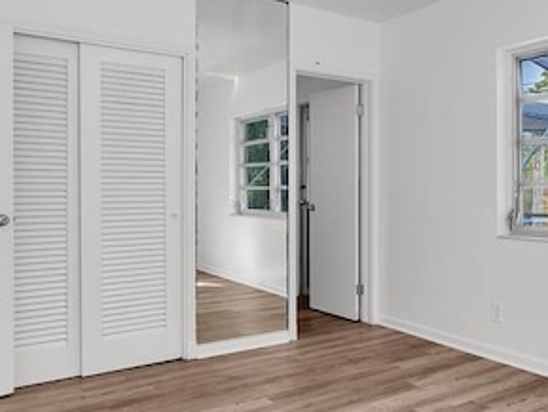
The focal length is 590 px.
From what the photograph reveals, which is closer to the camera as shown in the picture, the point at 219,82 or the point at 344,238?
the point at 219,82

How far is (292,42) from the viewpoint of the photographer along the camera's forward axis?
15.1ft

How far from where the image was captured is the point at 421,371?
3661mm

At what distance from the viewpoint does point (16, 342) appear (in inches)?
147

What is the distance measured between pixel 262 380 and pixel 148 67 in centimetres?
214

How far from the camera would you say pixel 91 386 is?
3.72 metres

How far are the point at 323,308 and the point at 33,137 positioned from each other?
9.52 feet

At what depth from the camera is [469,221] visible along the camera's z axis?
4.05 meters

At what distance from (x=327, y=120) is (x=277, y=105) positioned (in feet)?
3.24

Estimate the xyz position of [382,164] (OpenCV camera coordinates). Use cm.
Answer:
(94, -36, 495)

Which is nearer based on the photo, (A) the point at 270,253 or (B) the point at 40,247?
(B) the point at 40,247

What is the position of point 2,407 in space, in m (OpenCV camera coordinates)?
(-1.39, 1.07, 3.44)

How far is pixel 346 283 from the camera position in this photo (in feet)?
17.2

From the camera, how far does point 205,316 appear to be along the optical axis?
4279 mm

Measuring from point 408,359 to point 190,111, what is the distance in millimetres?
2244

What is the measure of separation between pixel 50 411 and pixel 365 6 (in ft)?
11.2

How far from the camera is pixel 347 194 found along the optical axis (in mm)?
5168

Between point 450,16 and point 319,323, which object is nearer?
point 450,16

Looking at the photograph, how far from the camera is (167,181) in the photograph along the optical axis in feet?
13.6

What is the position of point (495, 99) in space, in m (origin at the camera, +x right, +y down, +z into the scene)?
(1.52, -0.73, 3.83)

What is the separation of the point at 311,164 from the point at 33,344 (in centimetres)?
285
